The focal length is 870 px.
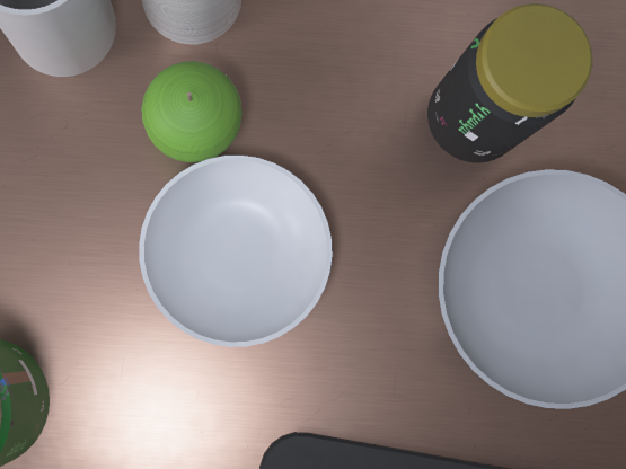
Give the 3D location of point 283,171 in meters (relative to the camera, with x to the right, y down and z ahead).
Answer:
(-0.018, -0.039, 0.545)

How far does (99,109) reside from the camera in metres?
0.568

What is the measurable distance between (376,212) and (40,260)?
0.220 metres

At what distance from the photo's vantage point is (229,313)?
552 mm

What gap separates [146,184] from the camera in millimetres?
564

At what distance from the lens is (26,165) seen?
559 mm

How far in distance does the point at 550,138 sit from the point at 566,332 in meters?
0.129

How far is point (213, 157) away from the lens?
0.544 metres

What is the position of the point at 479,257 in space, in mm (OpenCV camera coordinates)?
(107, 15, 572)

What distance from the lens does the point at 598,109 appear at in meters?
0.600

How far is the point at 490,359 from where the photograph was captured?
21.78 inches

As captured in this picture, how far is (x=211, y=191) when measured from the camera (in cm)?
55.8

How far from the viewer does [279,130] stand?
0.577 m

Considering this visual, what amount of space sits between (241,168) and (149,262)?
0.271 ft

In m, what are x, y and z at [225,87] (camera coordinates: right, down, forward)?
(-0.053, -0.089, 0.527)

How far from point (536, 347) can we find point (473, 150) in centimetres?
13.4
